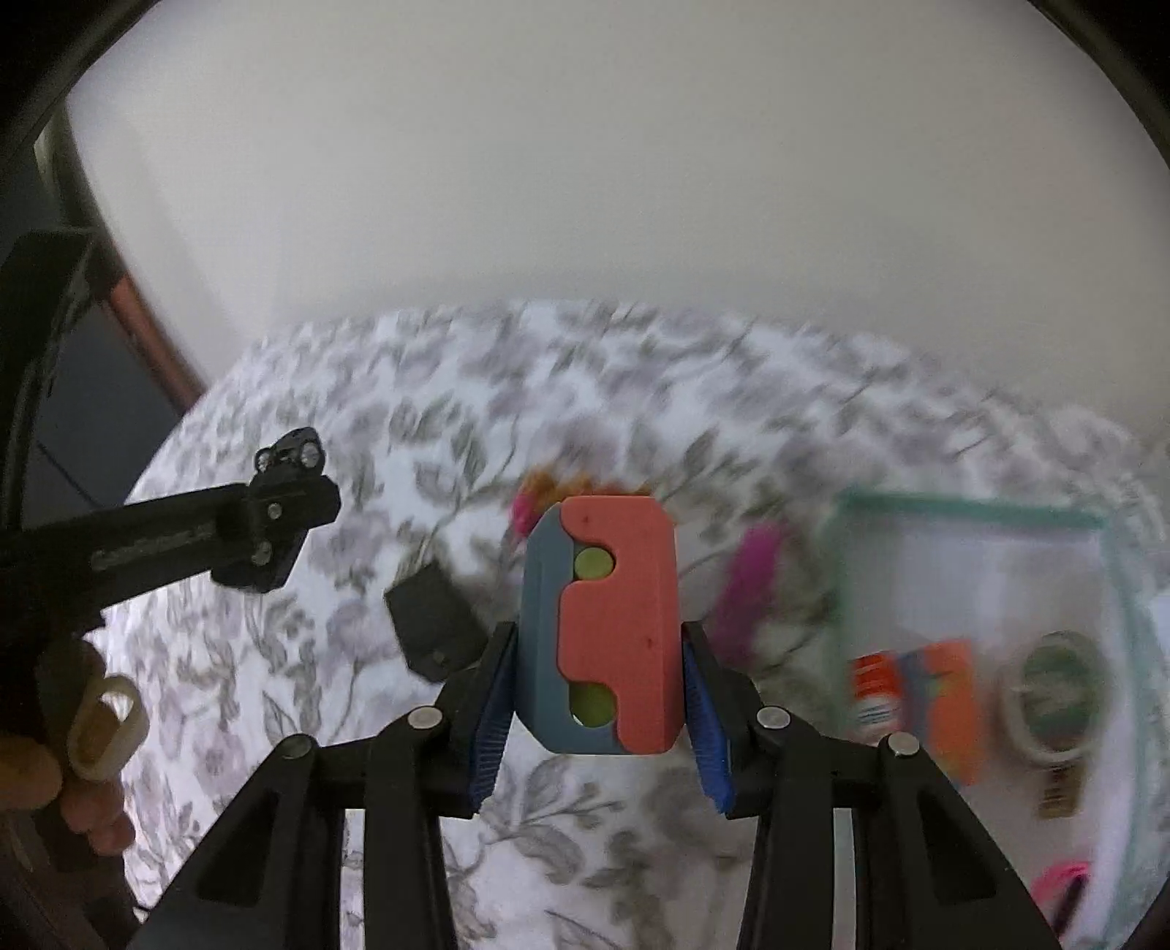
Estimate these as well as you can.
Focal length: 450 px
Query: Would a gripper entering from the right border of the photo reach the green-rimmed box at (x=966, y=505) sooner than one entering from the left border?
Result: yes
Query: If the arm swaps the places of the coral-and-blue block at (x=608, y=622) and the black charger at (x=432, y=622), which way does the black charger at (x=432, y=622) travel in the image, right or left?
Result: right
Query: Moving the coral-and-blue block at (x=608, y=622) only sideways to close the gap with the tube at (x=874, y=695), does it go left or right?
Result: right
